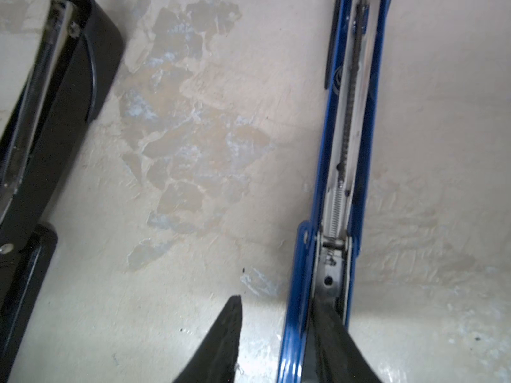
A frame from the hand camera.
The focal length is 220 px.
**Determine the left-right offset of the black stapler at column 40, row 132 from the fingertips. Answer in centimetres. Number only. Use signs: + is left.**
13.3

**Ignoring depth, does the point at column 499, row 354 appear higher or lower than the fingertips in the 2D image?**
lower

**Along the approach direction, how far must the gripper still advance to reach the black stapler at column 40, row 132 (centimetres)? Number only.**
6.3

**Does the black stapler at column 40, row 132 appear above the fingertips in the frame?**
yes

